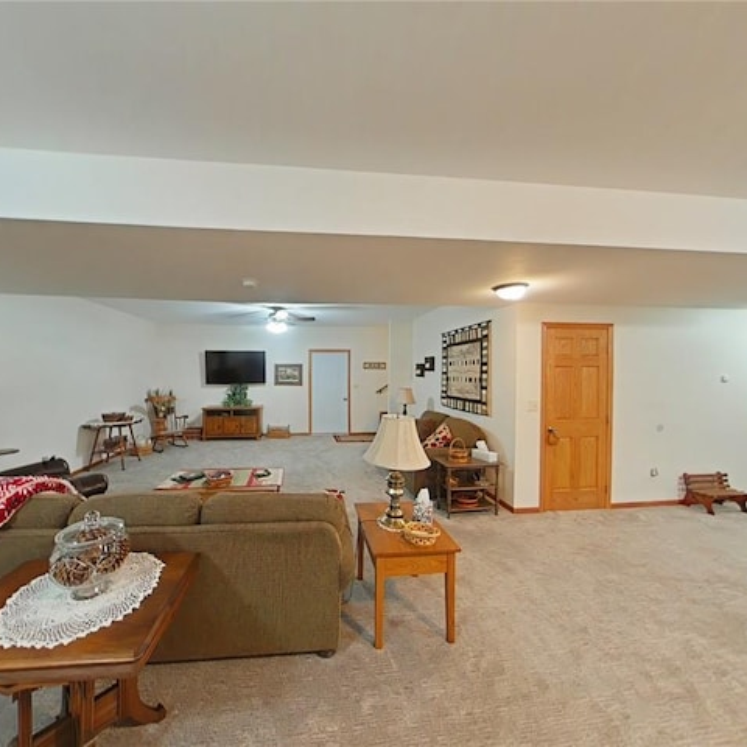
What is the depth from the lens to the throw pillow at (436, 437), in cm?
454.7
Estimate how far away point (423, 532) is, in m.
2.103
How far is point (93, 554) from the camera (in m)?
1.356
